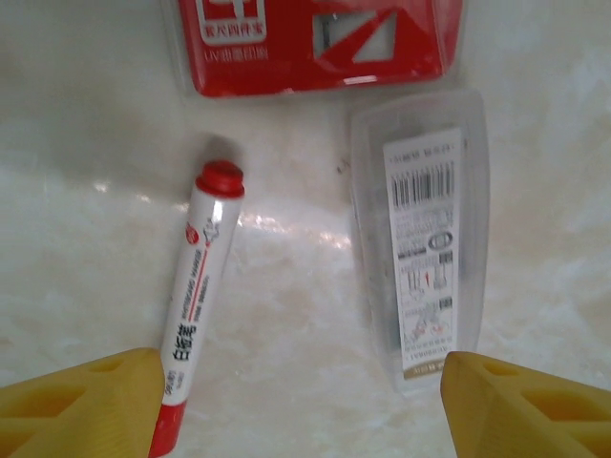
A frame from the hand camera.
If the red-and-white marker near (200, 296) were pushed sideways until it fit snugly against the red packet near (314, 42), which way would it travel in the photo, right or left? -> right
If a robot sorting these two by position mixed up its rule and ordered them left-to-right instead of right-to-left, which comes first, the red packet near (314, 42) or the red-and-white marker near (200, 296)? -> the red-and-white marker
